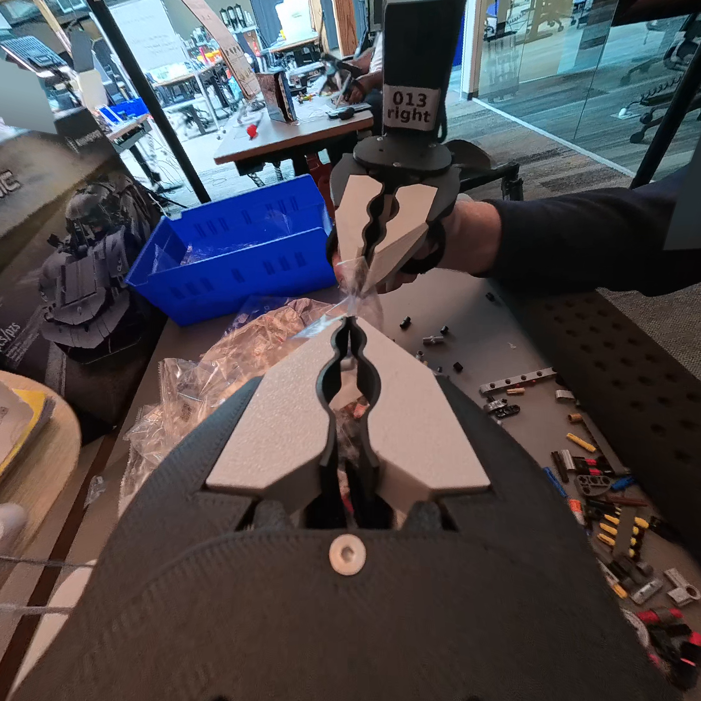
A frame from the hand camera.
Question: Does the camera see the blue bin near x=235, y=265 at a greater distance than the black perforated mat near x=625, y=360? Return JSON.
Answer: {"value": true}

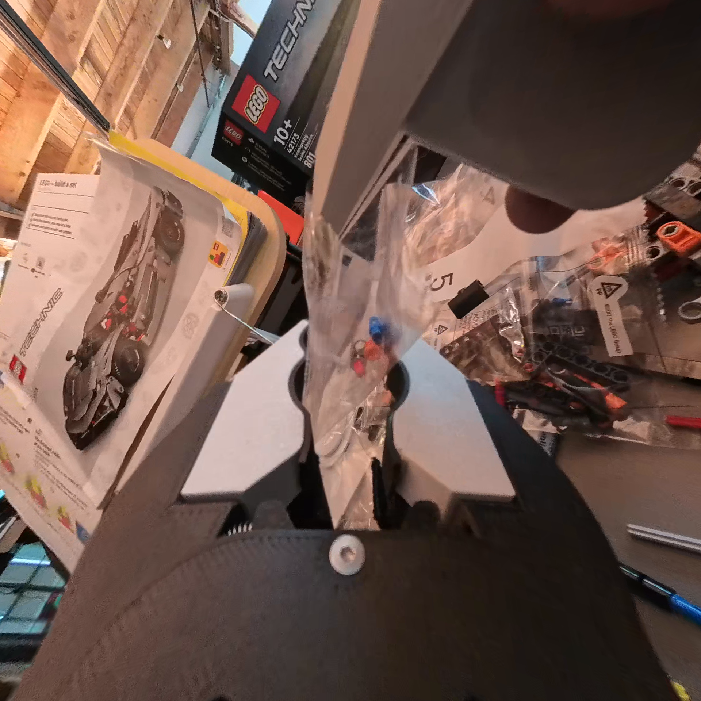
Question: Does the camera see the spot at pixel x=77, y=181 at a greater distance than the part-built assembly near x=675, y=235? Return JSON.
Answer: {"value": true}

